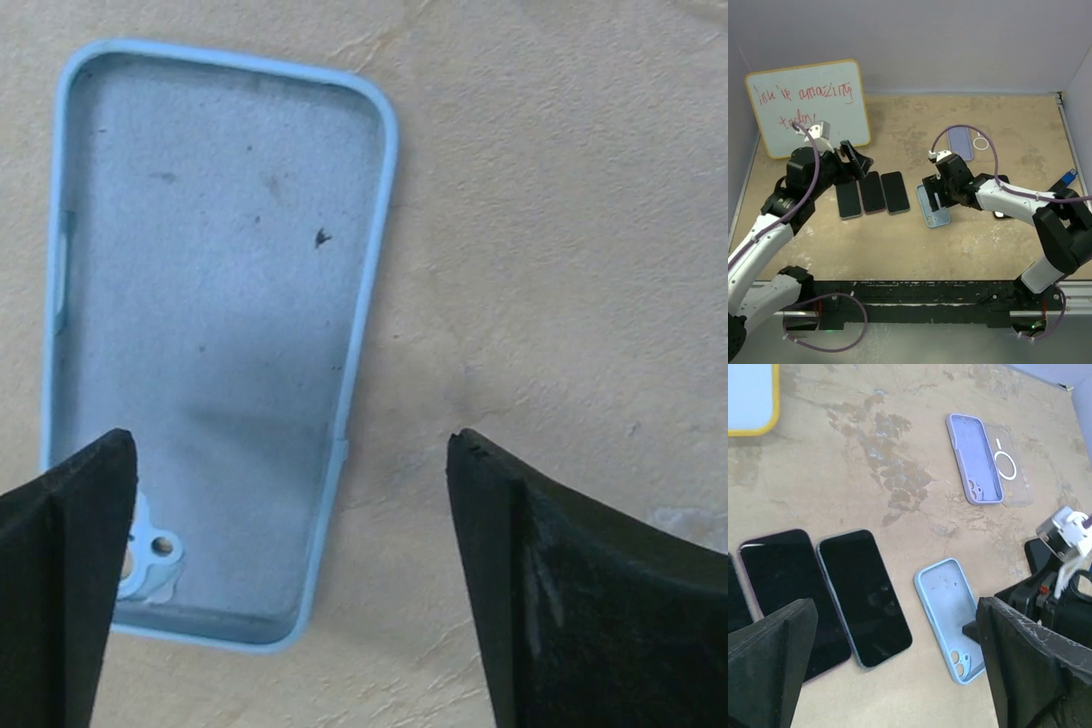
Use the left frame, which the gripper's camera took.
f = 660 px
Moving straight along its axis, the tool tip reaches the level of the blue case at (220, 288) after 1.4 in.
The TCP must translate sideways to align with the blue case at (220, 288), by 0.7 in left.
